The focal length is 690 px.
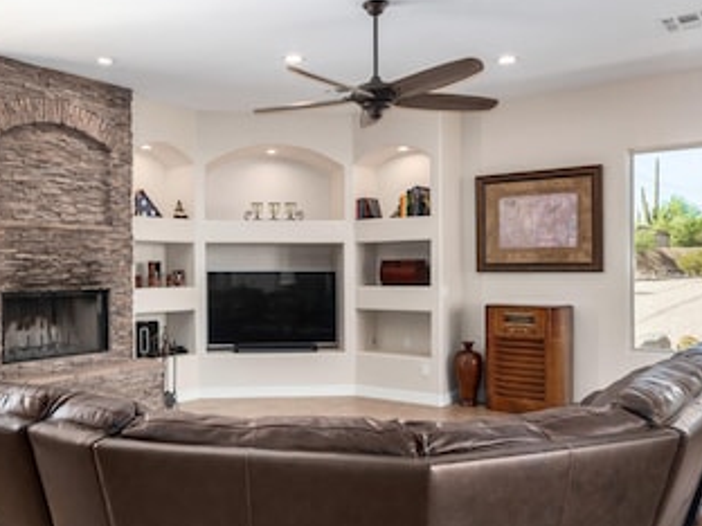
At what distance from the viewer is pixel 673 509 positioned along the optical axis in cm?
249

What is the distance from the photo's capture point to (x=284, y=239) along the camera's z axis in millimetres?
7011

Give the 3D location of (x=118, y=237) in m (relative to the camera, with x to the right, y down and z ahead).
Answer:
(-2.03, -0.23, 5.81)

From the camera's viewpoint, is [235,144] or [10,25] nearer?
[10,25]

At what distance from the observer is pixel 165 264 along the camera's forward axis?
701cm

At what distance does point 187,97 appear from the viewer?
248 inches

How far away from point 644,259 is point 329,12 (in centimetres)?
357

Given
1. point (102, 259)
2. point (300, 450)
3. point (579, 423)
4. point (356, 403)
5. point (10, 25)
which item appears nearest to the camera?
point (300, 450)

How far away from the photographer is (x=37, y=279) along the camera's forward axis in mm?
5152

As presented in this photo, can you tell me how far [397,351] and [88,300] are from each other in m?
3.20

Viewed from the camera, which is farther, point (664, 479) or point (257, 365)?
point (257, 365)

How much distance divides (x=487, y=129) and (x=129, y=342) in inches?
153

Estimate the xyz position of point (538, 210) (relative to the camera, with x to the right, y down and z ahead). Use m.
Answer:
(1.66, -0.48, 6.58)

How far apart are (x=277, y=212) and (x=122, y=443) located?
570 centimetres

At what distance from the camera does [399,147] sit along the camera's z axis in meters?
6.97

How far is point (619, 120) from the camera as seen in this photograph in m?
6.25

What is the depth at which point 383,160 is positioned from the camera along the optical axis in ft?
24.5

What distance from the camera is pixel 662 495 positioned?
7.17 feet

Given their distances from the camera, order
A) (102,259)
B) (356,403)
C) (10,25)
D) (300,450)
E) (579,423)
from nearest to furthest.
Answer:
(300,450) → (579,423) → (10,25) → (102,259) → (356,403)

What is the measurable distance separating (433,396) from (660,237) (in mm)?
2360

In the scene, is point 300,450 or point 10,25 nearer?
point 300,450

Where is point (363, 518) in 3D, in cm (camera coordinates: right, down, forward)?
(2, 61, 167)

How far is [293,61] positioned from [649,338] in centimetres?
375
